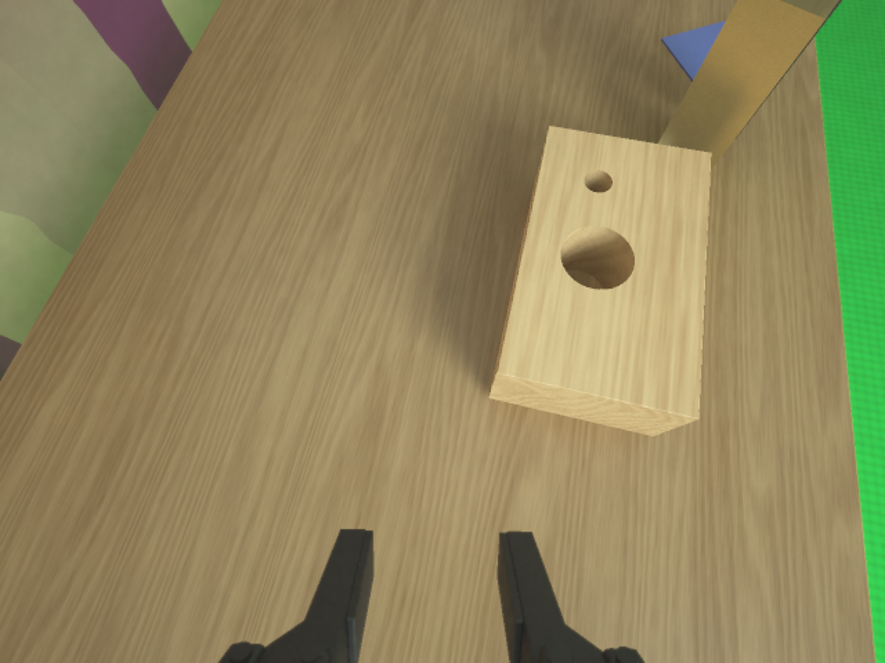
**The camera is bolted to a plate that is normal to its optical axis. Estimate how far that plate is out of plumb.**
69 deg

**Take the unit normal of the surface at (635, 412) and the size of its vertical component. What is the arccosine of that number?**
89 deg

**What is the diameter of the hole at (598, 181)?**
0.7 inches

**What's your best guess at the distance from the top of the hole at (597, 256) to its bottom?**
2.2 inches

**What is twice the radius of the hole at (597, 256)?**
1.7 inches

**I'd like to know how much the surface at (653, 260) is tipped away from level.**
0 deg

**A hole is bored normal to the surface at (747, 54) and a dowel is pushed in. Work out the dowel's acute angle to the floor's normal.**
90 deg

